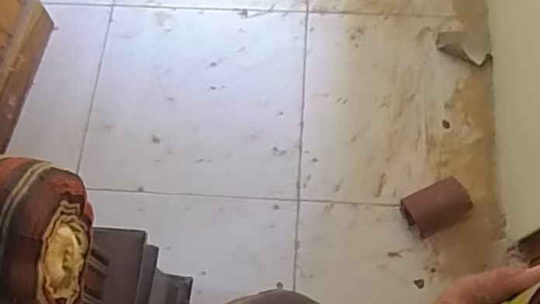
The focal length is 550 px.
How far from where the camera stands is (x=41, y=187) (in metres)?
0.375

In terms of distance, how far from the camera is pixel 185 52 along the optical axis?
105.8 centimetres

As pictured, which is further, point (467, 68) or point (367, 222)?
point (467, 68)

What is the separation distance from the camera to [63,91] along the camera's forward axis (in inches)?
40.09

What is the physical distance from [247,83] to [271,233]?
0.936 feet

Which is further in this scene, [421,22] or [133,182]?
[421,22]

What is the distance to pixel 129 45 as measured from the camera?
106.8 cm

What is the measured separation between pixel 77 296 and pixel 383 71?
2.360ft

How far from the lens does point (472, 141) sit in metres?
0.960

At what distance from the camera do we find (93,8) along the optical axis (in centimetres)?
106.8

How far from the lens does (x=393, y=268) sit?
882 mm

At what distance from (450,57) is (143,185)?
1.976ft

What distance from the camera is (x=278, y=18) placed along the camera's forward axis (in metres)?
1.071

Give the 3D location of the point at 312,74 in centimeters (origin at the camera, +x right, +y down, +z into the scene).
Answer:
(7.8, -14.5, 102.3)

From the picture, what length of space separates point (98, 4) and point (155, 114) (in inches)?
10.23

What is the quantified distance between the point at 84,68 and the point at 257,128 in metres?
0.353

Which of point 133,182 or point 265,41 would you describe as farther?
point 265,41

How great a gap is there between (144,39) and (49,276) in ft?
2.470

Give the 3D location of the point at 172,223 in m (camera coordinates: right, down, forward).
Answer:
(-0.163, 0.120, 0.921)

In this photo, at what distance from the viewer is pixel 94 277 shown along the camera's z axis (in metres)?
0.550

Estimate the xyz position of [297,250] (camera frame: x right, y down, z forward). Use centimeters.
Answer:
(4.5, 16.1, 90.2)
